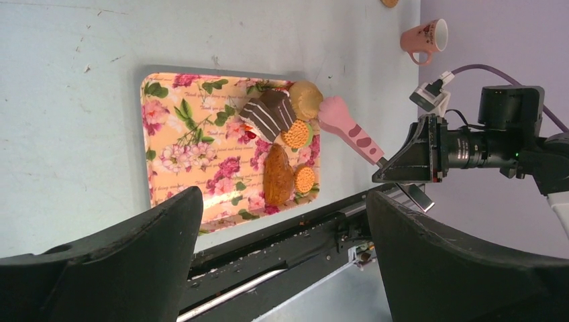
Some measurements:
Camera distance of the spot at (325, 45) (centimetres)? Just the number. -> 53.5
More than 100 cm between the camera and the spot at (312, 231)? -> No
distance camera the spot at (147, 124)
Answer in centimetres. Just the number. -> 34.3
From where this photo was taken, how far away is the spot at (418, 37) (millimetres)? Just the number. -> 661
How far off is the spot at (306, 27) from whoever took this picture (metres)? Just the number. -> 0.498
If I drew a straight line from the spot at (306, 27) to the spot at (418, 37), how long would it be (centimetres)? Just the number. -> 31.9
